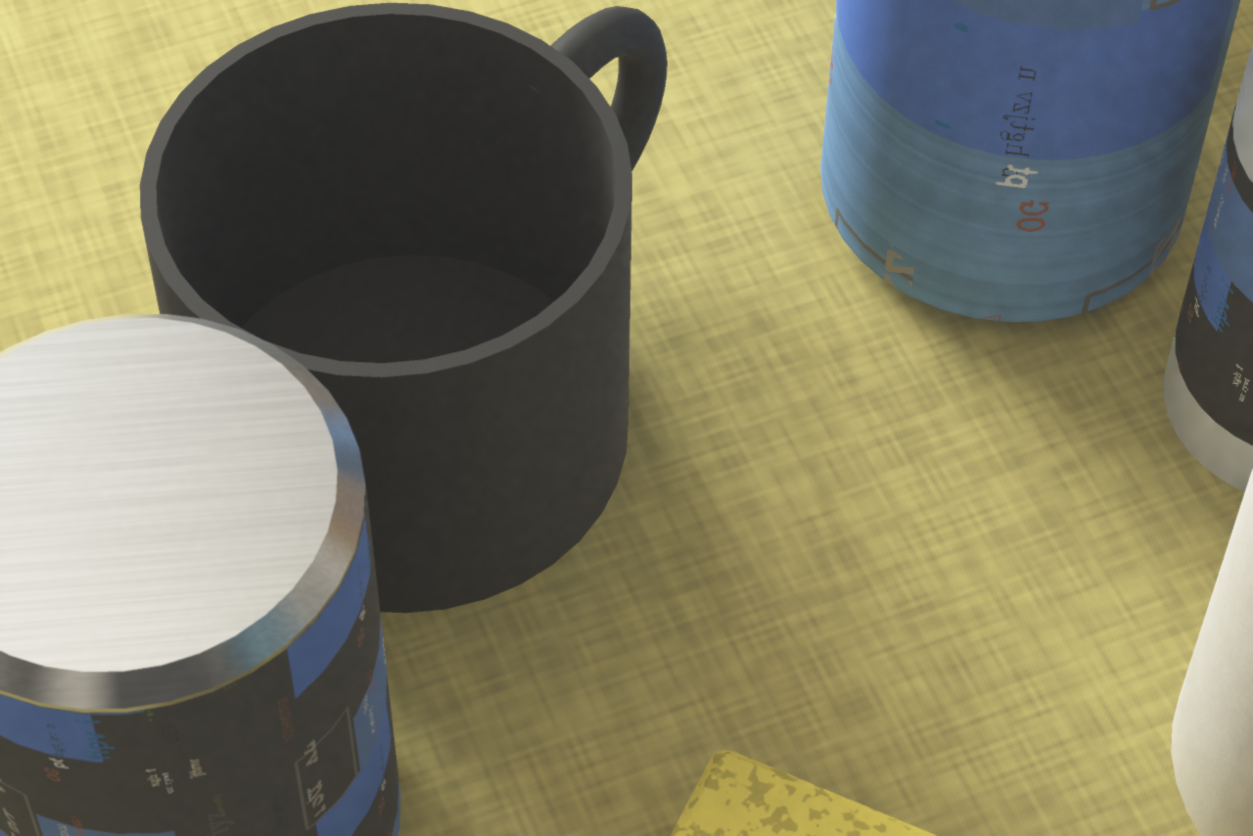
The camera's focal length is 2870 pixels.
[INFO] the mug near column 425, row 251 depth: 60.4 cm
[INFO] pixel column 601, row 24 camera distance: 55.8 cm
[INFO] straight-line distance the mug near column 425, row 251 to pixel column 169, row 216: 8.0 cm
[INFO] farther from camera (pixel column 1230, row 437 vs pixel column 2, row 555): Pixel column 1230, row 437
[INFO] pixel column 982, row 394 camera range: 59.0 cm
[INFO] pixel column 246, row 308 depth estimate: 59.1 cm
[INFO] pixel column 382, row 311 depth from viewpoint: 59.6 cm
